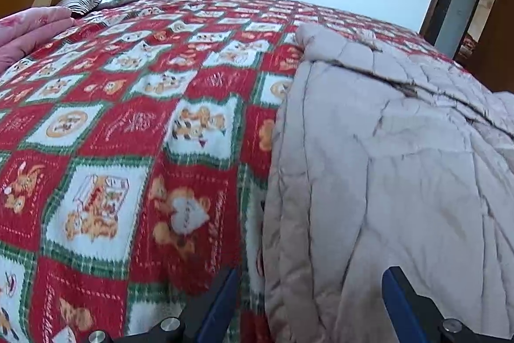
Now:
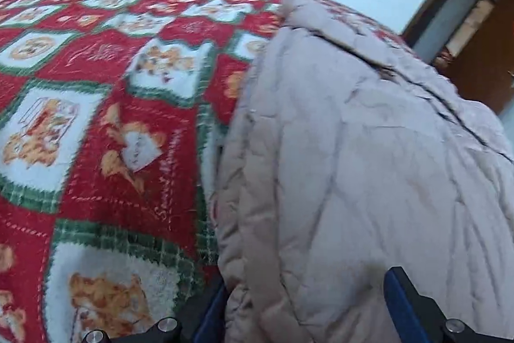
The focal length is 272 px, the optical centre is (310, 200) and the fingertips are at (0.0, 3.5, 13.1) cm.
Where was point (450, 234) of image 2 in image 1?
[481, 250]
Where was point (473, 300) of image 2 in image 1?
[508, 309]
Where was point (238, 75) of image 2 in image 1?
[268, 124]
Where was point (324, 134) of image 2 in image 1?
[352, 179]
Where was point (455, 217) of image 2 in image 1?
[486, 232]
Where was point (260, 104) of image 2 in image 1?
[289, 163]
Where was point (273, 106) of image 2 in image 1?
[301, 163]
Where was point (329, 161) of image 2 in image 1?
[360, 208]
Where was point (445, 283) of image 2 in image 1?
[479, 298]
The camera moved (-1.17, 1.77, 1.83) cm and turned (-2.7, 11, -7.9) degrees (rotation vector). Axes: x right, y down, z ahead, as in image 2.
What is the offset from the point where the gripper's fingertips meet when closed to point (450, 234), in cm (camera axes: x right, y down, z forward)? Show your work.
Same point in image 1: (481, 250)
Lens distortion: too large to triangulate
Depth by eye: about 15.9 cm
Right of the camera: about 9.0 cm
Down from the camera: about 2.2 cm
Offset = (right, down, depth) - fingertips = (9.0, 2.2, 15.9) - (0.0, 3.5, 13.1) = (9.0, -1.3, 2.8) cm
If I closed now, would that point be between the fingertips? no
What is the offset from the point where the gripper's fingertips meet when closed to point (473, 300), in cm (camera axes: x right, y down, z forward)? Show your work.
Same point in image 1: (508, 309)
Lens distortion: too large to triangulate
Depth by eye: about 14.3 cm
Right of the camera: about 10.5 cm
Down from the camera: about 6.4 cm
Offset = (right, down, depth) - fingertips = (10.5, 6.4, 14.3) - (0.0, 3.5, 13.1) = (10.5, 2.9, 1.2) cm
If I closed now, would that point be between the fingertips? no
